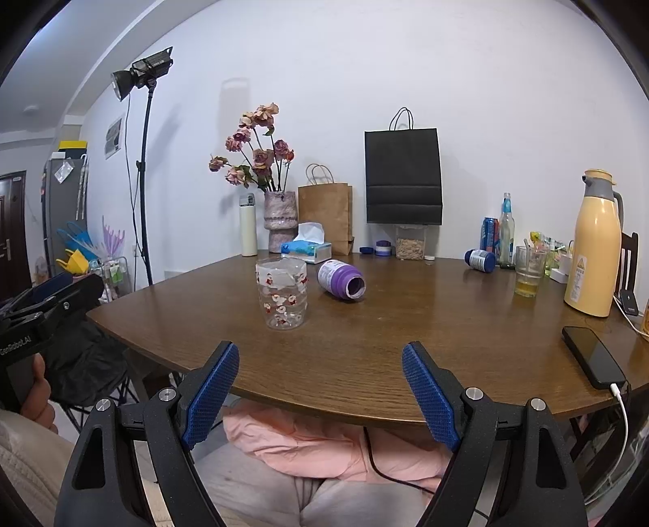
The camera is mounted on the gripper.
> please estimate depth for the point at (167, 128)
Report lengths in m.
Close to 1.111 m.
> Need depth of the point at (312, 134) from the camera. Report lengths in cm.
Close to 88.8 cm.
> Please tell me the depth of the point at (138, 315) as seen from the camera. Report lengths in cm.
I'd estimate 36.9 cm.
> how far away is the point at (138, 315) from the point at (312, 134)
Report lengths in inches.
Approximately 34.6 in.
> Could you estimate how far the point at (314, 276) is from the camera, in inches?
Maybe 24.1 in.
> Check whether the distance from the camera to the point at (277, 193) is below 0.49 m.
Nope.
